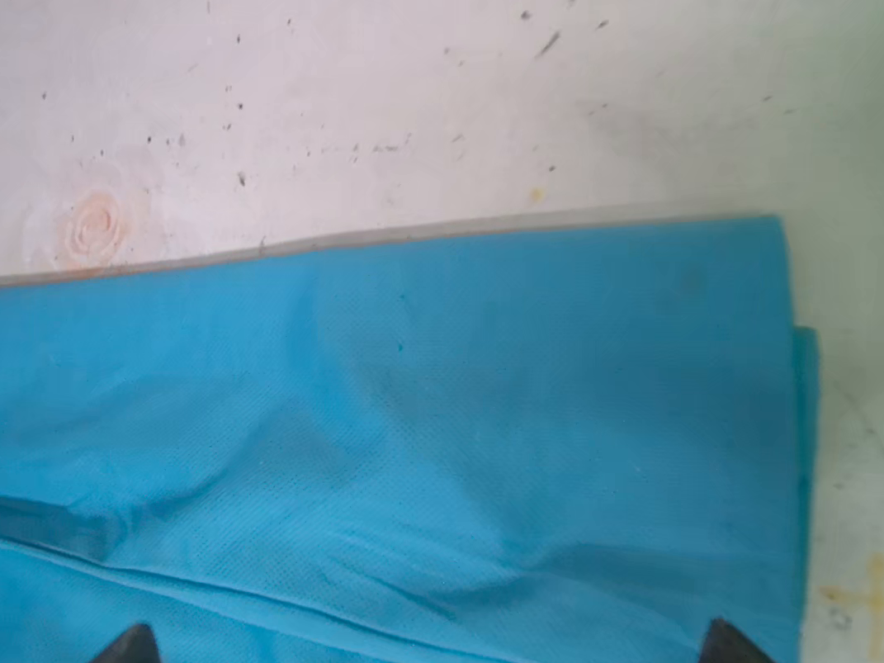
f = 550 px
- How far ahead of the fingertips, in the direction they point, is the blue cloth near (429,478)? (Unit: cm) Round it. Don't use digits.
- eight centimetres
